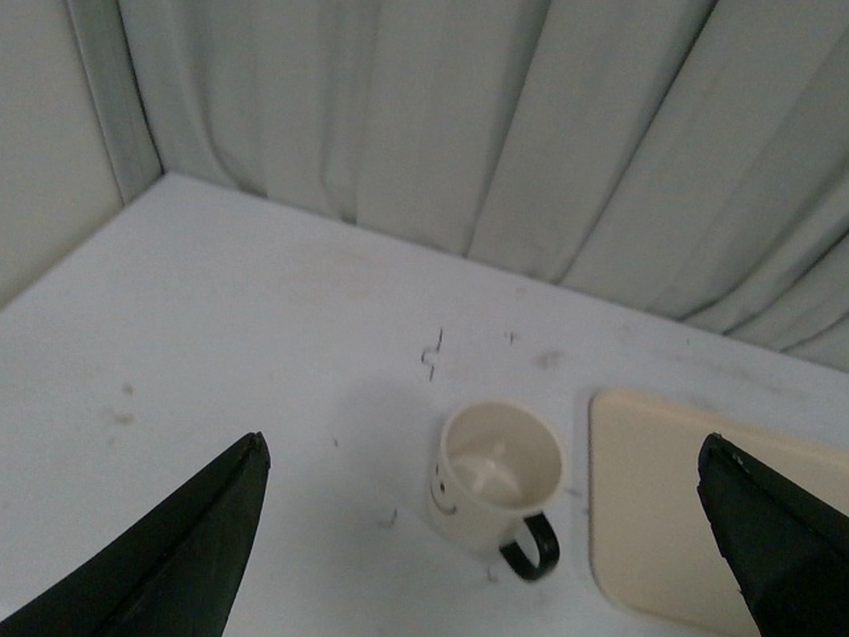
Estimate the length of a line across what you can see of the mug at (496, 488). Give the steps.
Actual size ~ 11.2 cm
Endpoints: (492, 551), (502, 402)
Size in the image = sqrt((502 - 492)**2 + (551 - 402)**2) = 149 px
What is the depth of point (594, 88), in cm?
44.3
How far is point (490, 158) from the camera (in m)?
0.520
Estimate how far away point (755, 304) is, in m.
0.581
